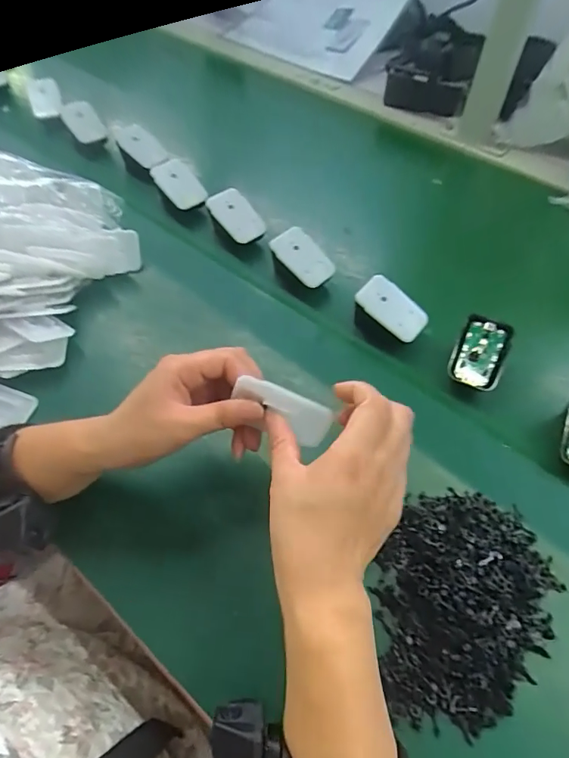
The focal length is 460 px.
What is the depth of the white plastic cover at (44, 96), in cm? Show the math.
Edge pixels: (44, 77), (44, 119)
True size ≈ 5.6 cm
Size in the image = 119 − 77 = 42 px
Distance from the camera = focal length × true size / size in the image = 460 × 5.6 / 42 = 61.3 cm
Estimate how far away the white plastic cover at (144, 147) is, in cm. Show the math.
Edge pixels: (118, 126), (161, 163)
True size ≈ 7.2 cm
Size in the image = √((161 − 118)² + (163 − 126)²) = 57 px
Distance from the camera = focal length × true size / size in the image = 460 × 7.2 / 57 = 58.1 cm
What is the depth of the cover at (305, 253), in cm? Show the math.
Edge pixels: (280, 234), (325, 282)
True size ≈ 7.1 cm
Size in the image = √((325 − 280)² + (282 − 234)²) = 66 px
Distance from the camera = focal length × true size / size in the image = 460 × 7.1 / 66 = 49.5 cm
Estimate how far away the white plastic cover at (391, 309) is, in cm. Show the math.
Edge pixels: (364, 284), (419, 333)
True size ≈ 7.2 cm
Size in the image = √((419 − 364)² + (333 − 284)²) = 74 px
Distance from the camera = focal length × true size / size in the image = 460 × 7.2 / 74 = 44.8 cm
